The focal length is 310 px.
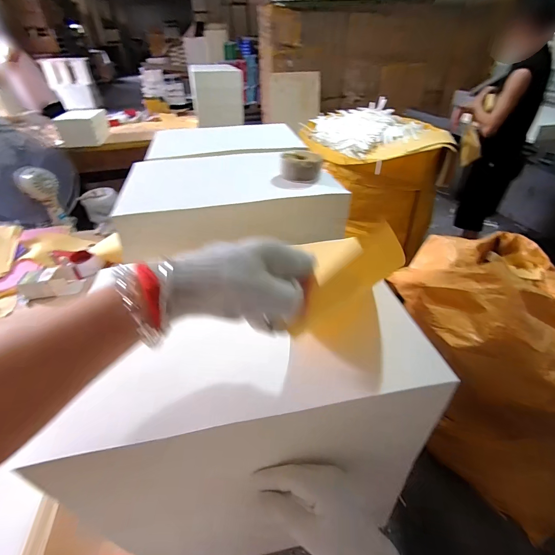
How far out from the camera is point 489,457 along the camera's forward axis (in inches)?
50.74

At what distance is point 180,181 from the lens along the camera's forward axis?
694 mm

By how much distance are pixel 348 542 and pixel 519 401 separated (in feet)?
3.450

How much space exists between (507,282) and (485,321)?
13.6 centimetres

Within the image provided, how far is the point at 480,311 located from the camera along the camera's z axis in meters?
0.977

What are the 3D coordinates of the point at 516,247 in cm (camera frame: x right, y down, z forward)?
(112.7, -14.1, 146.8)

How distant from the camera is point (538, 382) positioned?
3.132 feet

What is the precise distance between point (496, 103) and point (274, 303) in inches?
87.81

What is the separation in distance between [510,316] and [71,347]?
1.152 m

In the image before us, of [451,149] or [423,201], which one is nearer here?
[451,149]

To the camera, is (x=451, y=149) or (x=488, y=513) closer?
(x=488, y=513)

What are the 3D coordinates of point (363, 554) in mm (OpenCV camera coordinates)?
(79, 255, 290)

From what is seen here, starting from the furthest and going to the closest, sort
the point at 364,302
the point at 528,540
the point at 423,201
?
the point at 423,201 → the point at 528,540 → the point at 364,302

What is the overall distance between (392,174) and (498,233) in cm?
57.7

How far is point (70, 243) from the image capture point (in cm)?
139.1

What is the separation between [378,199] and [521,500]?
4.648 ft

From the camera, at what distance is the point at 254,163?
0.726m

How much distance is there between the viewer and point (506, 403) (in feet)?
3.527

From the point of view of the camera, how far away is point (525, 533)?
3.909ft

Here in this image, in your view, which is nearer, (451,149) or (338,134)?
(451,149)

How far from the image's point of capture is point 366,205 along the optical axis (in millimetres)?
1651

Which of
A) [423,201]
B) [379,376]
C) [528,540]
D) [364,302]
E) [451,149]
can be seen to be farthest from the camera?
[423,201]

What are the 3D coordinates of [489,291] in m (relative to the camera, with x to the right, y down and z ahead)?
(0.668, 0.042, 0.986)
